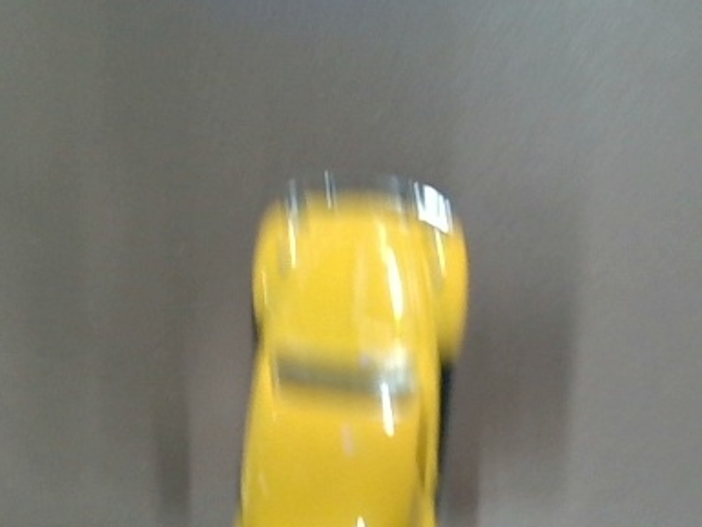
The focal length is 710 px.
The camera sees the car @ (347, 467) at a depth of 122 millimetres.
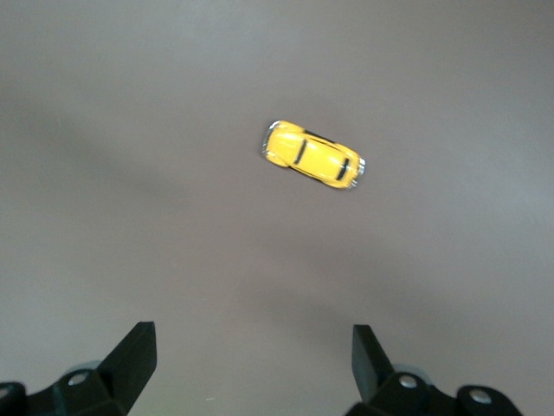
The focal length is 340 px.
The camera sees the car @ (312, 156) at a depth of 348 millimetres.
